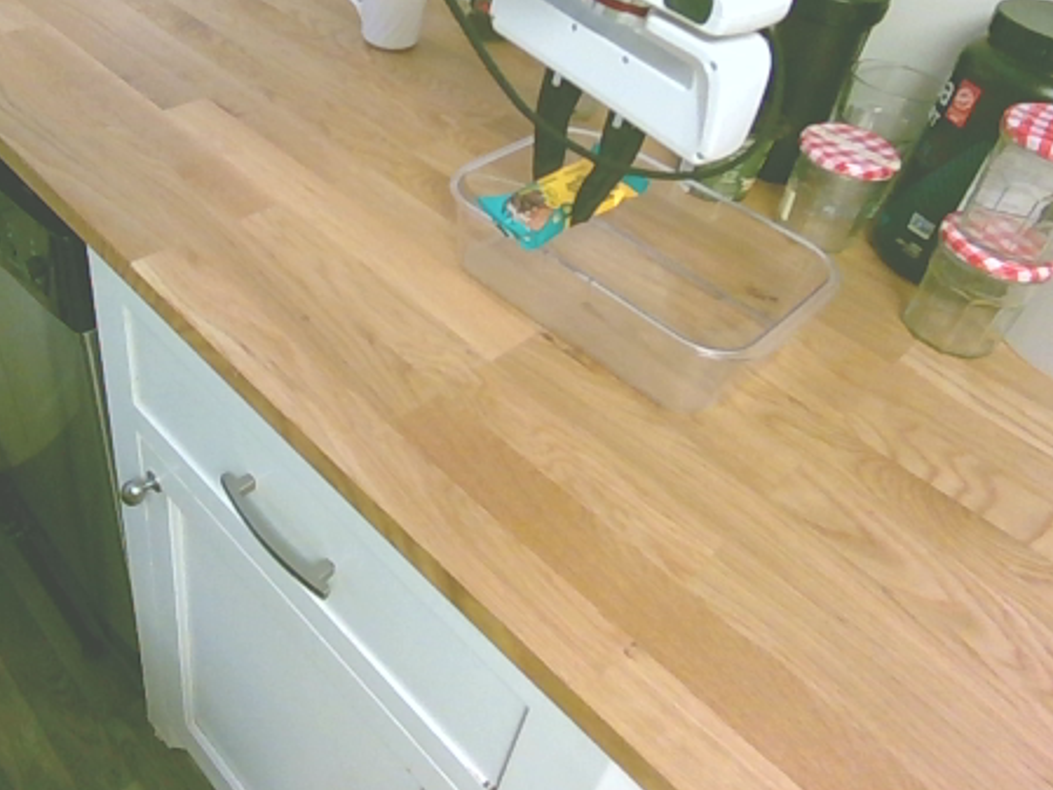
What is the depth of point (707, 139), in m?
0.530
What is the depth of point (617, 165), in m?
0.611
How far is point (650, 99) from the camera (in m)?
0.556
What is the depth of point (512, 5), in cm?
62.7
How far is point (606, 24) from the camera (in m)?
0.572
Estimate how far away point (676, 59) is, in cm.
53.8
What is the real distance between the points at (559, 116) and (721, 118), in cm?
13.3
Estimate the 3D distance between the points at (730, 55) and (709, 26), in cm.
2.0
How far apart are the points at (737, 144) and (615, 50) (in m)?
0.093
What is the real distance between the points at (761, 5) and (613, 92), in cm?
10.5
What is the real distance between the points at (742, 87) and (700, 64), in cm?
2.7
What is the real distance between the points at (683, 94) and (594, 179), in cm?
9.8
